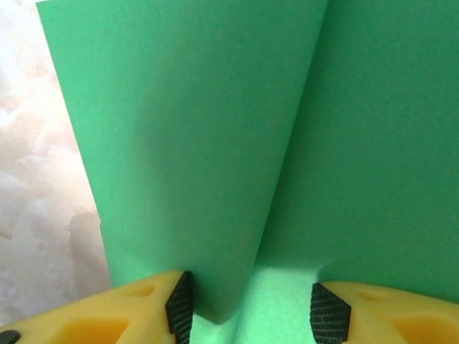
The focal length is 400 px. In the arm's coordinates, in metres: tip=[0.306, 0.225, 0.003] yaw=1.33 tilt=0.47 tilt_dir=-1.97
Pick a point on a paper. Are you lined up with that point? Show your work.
Paper: pixel (210, 125)
Going straight down, the gripper lands at: (262, 288)
Gap right in the image ~ -0.011 m
Gap up in the image ~ 0.040 m
Image right, in the arm's axes = (cos(yaw), sin(yaw)) = (cos(1.33), sin(1.33)) = (0.238, 0.971)
Image up, in the arm's axes = (-sin(yaw), cos(yaw)) = (-0.971, 0.238)
Move = gap right * image right + gap up * image up = -0.011 * (0.238, 0.971) + 0.040 * (-0.971, 0.238) = (-0.041, -0.001) m
Goal = tip + move = (0.306, 0.225) + (-0.041, -0.001) = (0.265, 0.224) m
Length of the move = sqrt((-0.041)**2 + (-0.001)**2) = 0.041 m
Lined up (within 0.02 m)? 0.041 >= 0.02, so no
